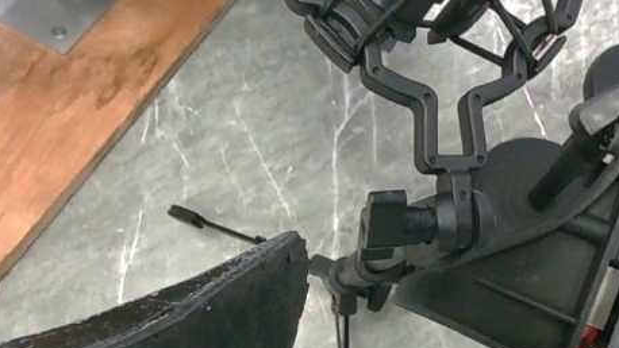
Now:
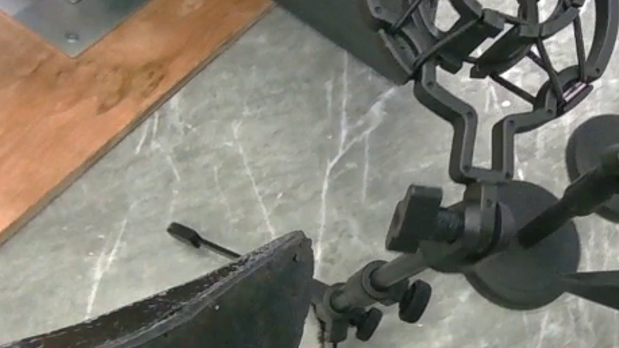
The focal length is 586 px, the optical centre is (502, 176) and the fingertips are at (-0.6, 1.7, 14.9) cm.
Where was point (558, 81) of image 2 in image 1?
[524, 39]
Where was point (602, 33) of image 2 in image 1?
out of view
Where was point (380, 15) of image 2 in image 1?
out of view
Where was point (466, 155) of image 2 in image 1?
[431, 144]
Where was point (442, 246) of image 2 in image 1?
[420, 247]
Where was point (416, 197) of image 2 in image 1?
[378, 204]
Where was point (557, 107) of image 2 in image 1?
[527, 69]
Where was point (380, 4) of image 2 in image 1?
out of view
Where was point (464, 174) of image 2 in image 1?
[430, 165]
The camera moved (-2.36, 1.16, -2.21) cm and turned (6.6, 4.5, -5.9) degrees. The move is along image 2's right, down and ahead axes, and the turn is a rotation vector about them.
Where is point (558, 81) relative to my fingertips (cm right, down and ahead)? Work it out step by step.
Same point in image 1: (524, 39)
Lens distortion: small
Corrected for the turn = (524, 39) rotated by (-6.6, -4.5, 5.9) degrees = (488, 109)
Disparity in x = 488 - 558 = -70 px
Pixels from centre = 488 - 502 = -14 px
Depth = (focal length × move right - pixels from centre × move ahead) / disparity = (586 × (-2.36) - (-14) × (-2.21)) / (-70) = (-1382.96 - 30.94) / (-70) = -1413.9 / (-70) = 20.2 cm
Right of the camera = (x - centre x) × depth / focal length = (558 - 502) × 20.2 / 586 = 1.9 cm
Down from the camera = (y - centre y) × depth / focal length = (81 - 176) × 20.2 / 586 = -3.3 cm
Offset = (right, down, depth) - fingertips = (1.9, -3.3, 20.2) - (-0.6, 1.7, 14.9) = (2.5, -5.0, 5.3) cm
Would closing now pinch that exact spot? no
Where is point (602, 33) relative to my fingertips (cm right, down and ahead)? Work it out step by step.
Same point in image 1: out of view, so can't triangulate
Depth ≈ 21.2 cm
Right of the camera = (x - centre x) × depth / focal length = (602 - 502) × 21.2 / 586 = 3.6 cm
Down from the camera = (y - centre y) × depth / focal length = (33 - 176) × 21.2 / 586 = -5.2 cm
Offset = (right, down, depth) - fingertips = (3.6, -5.2, 21.2) - (-0.6, 1.7, 14.9) = (4.2, -6.9, 6.3) cm
Would closing now pinch that exact spot? no
